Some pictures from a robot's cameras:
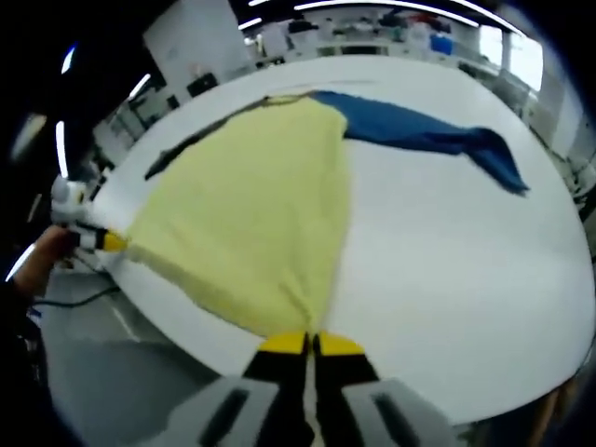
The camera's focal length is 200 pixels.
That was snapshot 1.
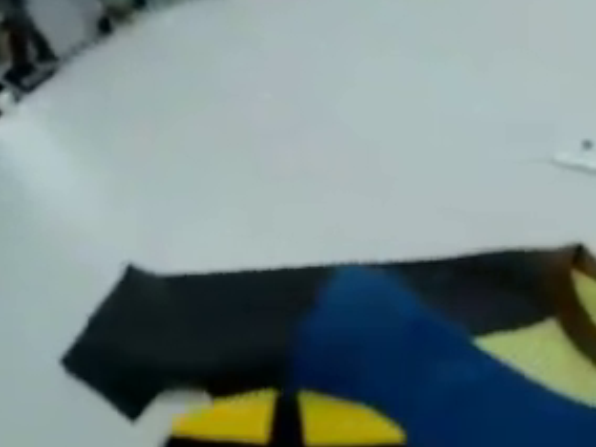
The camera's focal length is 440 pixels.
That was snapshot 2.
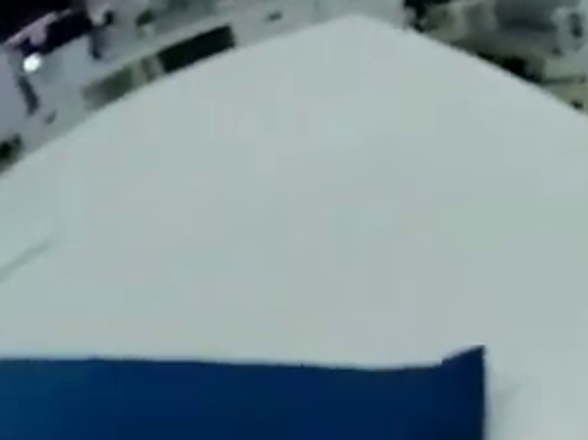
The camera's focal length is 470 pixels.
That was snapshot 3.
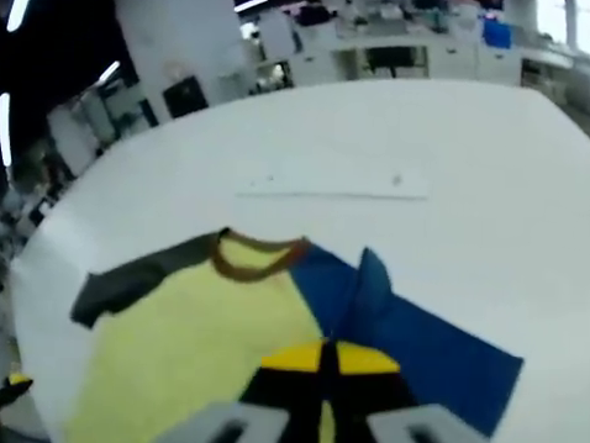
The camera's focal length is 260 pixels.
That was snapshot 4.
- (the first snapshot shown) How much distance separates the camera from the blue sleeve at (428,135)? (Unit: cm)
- 17.7cm.
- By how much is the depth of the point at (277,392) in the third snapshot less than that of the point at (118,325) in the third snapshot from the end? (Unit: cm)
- 15.1cm.
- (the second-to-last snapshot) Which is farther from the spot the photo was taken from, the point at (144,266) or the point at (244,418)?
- The point at (144,266).
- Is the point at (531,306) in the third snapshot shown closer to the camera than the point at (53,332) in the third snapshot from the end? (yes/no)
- Yes.
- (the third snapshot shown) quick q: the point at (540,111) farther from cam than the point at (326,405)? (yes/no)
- Yes.
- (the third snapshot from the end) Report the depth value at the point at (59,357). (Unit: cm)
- 31.4cm.
